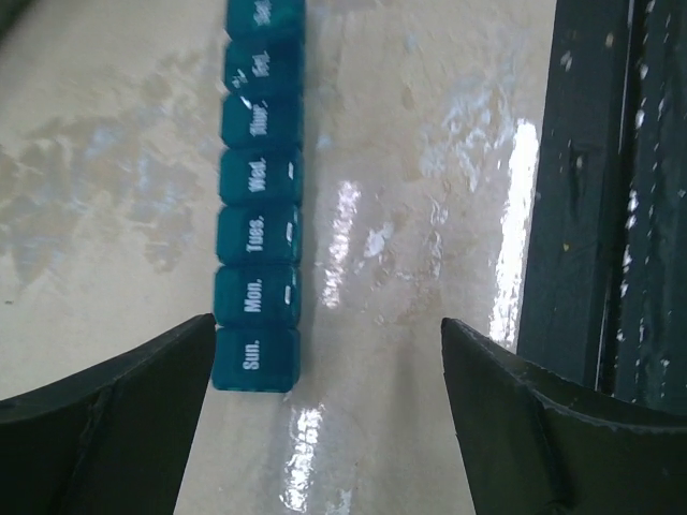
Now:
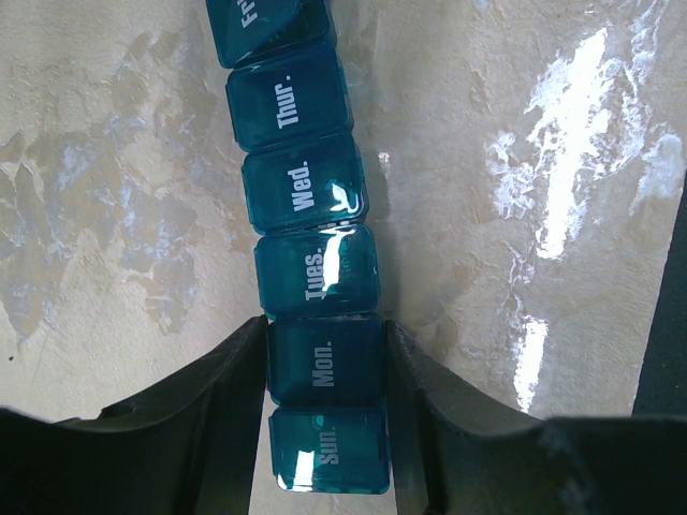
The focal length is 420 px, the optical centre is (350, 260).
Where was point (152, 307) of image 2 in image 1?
[151, 251]
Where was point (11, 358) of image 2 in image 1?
[7, 302]
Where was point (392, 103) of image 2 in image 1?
[350, 102]
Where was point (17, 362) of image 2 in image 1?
[14, 305]
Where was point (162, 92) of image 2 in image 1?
[182, 91]
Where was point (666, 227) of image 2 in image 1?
[531, 183]
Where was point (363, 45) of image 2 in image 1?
[331, 66]
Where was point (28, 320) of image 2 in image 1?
[34, 267]
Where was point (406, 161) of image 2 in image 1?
[359, 140]
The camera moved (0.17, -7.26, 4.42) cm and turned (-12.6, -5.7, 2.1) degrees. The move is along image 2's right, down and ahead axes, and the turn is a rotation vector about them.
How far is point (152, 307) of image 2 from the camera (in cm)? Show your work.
Match in image 1: (151, 251)
Lens distortion: small
With the camera's turn undone = (151, 251) rotated by (12.6, 5.7, -2.1) degrees = (194, 165)
Disparity in y = 165 - 307 = -142 px
Pixels from centre = 165 - 260 = -95 px
Depth = (focal length * move down - pixels from centre * move ahead) / disparity = (420 * (-7.26) - (-95) * 4.42) / (-142) = (-3049.2 - (-419.9)) / (-142) = -2629.3 / (-142) = 18.5 cm
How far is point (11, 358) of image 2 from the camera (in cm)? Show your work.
Match in image 1: (7, 302)
Lens distortion: small
With the camera's turn undone = (7, 302) rotated by (12.6, 5.7, -2.1) degrees = (72, 220)
Disparity in y = 220 - 358 = -138 px
Pixels from centre = 220 - 260 = -40 px
Depth = (focal length * move down - pixels from centre * move ahead) / disparity = (420 * (-7.26) - (-40) * 4.42) / (-138) = (-3049.2 - (-176.8)) / (-138) = -2872.4 / (-138) = 20.8 cm
